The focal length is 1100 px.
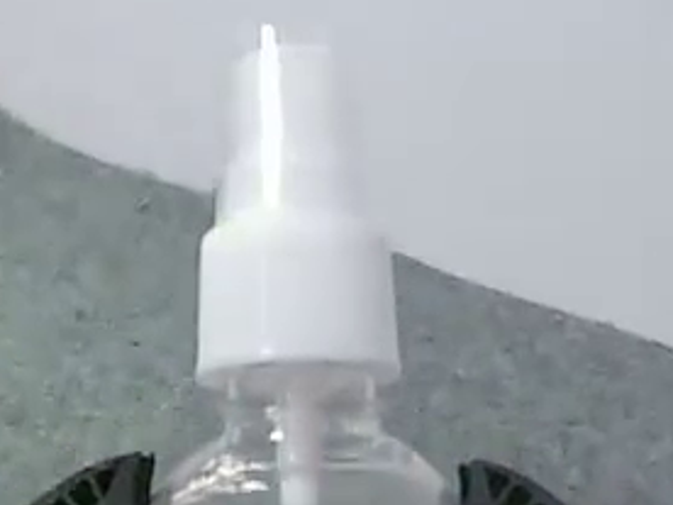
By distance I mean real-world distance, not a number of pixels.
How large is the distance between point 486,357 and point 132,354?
0.16 metres

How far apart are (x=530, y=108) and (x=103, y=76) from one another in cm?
26.6

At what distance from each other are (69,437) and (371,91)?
0.704ft

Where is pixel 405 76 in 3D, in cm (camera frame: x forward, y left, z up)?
(51.3, -3.2, 8.2)

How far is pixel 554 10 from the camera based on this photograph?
456 mm

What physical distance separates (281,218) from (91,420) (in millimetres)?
352

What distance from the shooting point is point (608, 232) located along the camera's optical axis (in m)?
0.48

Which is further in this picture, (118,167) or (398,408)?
(118,167)

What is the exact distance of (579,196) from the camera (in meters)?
0.49

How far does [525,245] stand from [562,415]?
0.316 ft

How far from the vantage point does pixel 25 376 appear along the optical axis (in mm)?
471

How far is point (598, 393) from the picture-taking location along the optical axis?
45.9 cm

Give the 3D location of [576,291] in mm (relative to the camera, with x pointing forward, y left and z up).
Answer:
(508, -111, -18)

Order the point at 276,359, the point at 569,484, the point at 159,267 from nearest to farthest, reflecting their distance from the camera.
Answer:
the point at 276,359
the point at 569,484
the point at 159,267

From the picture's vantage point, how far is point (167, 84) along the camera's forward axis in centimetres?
60.4

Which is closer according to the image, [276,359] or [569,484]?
[276,359]

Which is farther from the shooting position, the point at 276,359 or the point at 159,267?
the point at 159,267

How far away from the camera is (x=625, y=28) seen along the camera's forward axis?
442 mm

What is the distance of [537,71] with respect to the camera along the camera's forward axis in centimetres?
47.3

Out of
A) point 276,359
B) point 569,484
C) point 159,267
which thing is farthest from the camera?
point 159,267

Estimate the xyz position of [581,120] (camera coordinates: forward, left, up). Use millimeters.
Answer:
(471, -105, 57)

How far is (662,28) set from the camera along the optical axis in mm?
433

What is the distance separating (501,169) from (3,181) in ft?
0.96
